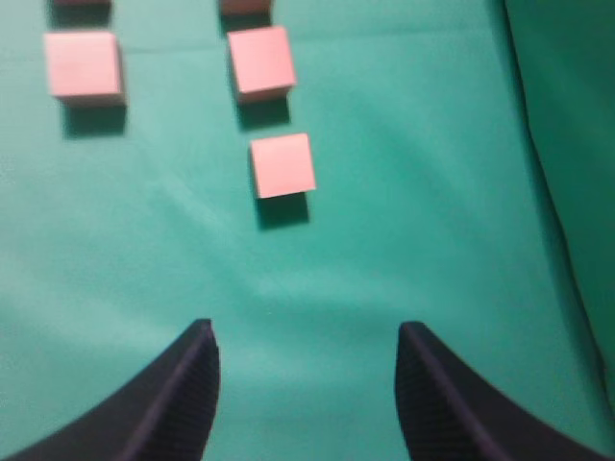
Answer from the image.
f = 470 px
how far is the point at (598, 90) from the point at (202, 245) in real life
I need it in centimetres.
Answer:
That's roughly 22.5 cm.
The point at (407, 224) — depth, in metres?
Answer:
I'd say 0.292 m.
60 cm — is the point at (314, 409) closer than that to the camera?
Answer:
yes
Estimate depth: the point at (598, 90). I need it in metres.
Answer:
About 0.243 m from the camera.
